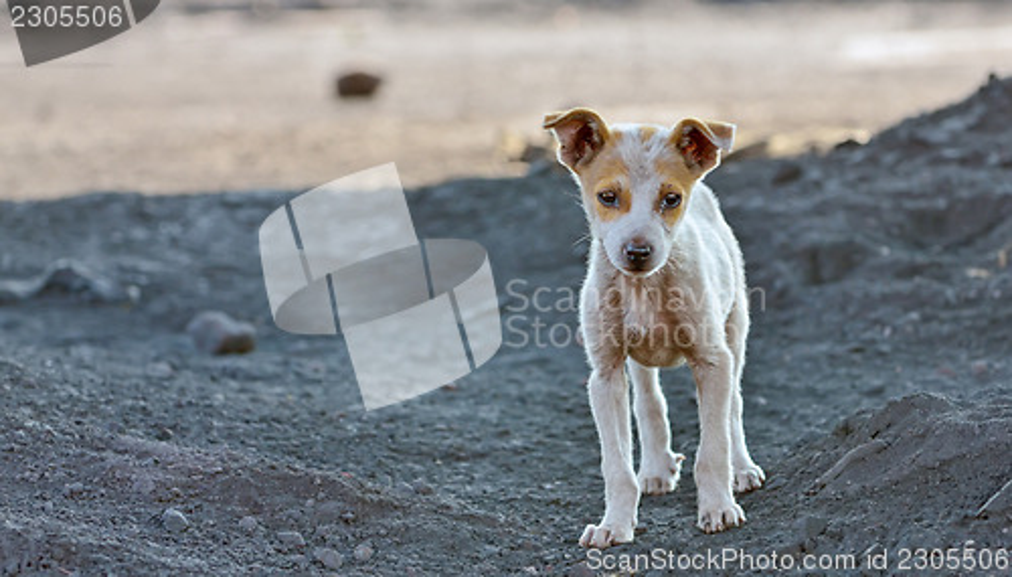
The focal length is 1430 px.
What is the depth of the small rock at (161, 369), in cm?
882.0
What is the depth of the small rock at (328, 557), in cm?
563.3
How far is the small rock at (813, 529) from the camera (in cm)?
547.7
